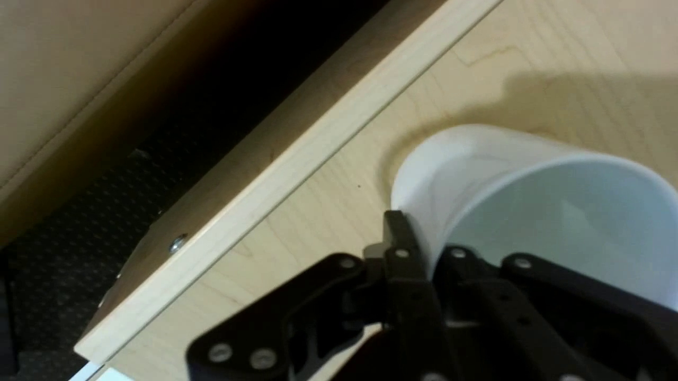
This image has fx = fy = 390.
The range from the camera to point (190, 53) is 12 inches.
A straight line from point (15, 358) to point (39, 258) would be 12 inches long.
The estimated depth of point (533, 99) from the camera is 8 inches.
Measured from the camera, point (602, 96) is 9 inches away.
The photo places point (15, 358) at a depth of 39 inches.
